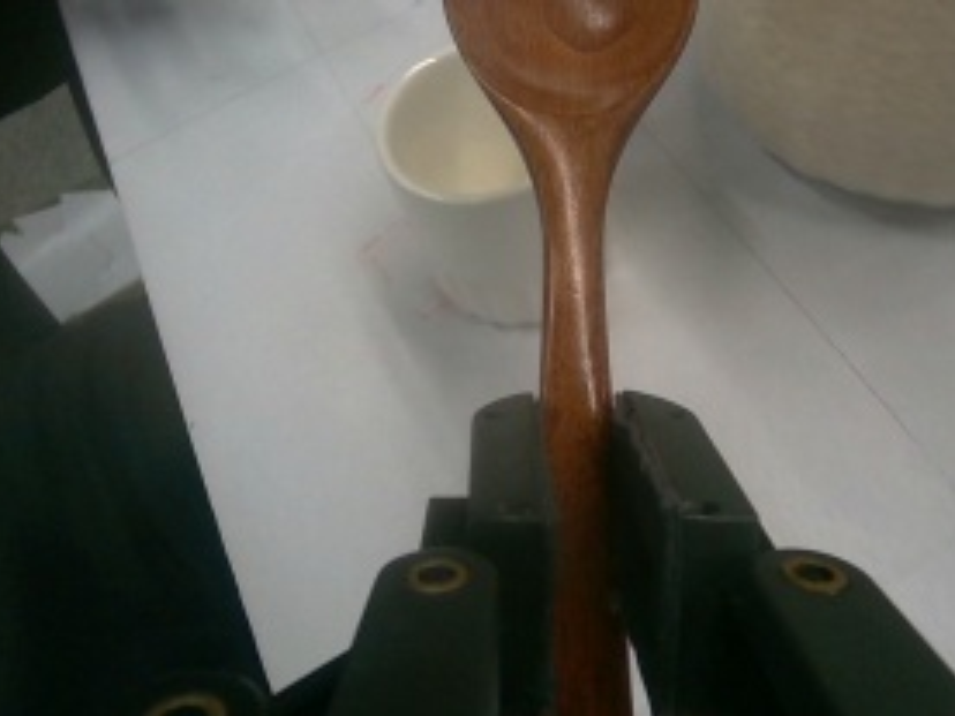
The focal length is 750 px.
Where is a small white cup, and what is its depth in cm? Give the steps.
Location: (448, 150)
Endpoints: (412, 70), (524, 323)
Apparent span = sqrt((524 - 412)^2 + (323 - 70)^2) = 277 px
Physical span: about 8.3 cm
Distance = focal length * physical span / apparent span = 750 * 8.3 / 277 = 22.5 cm
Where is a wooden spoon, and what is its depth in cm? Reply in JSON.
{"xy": [569, 60], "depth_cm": 11.2}
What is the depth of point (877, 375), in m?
0.227
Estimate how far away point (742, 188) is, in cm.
26.4
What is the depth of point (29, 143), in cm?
118.2
